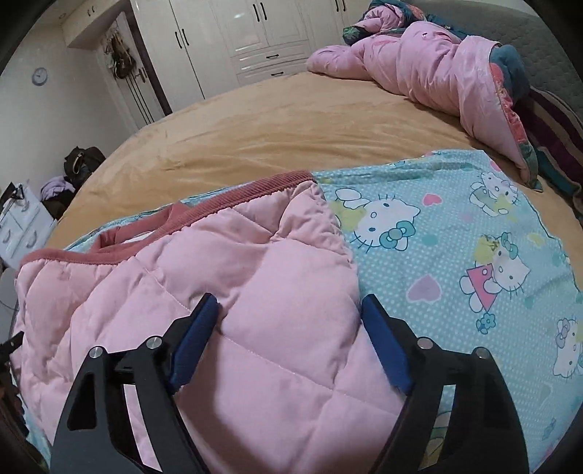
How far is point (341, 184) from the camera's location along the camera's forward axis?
0.302m

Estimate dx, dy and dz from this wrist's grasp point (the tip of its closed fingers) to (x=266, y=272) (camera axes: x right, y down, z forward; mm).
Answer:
(-15, -16, 11)

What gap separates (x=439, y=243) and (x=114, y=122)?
11.357 feet

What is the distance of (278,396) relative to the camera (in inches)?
3.32

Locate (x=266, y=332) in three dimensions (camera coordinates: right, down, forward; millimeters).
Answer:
(-12, 48, 109)

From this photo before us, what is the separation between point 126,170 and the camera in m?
0.623

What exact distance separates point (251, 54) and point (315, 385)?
8.077 feet

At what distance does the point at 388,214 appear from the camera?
0.251 meters

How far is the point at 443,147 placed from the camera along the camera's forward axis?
0.332 metres

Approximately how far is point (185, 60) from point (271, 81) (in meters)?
1.333

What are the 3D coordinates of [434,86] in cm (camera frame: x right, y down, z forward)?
(34.9, -37.0, 35.6)

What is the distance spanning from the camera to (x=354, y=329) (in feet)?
0.352

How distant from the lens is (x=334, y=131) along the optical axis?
0.431 metres

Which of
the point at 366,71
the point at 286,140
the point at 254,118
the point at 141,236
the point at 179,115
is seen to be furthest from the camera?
the point at 179,115

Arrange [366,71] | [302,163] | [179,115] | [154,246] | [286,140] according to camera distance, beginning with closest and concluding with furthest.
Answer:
[154,246] < [302,163] < [286,140] < [366,71] < [179,115]

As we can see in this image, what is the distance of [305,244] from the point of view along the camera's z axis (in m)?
0.152

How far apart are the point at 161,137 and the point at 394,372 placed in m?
1.095

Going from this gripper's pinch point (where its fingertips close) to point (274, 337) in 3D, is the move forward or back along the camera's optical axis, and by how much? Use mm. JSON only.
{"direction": "back", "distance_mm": 22}

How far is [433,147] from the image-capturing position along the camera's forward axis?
1.093ft

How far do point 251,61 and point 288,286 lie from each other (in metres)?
2.399

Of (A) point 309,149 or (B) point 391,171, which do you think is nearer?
(B) point 391,171

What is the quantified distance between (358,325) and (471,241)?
0.200m

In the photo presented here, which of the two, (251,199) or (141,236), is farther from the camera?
(141,236)

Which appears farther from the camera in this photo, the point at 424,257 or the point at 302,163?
the point at 302,163

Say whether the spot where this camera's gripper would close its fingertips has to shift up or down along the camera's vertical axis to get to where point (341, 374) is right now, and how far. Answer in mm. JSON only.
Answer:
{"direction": "down", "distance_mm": 29}

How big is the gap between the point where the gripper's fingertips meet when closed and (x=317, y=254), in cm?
3.5

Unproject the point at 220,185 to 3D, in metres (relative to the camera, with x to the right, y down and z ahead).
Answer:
(-0.119, -0.095, 0.367)
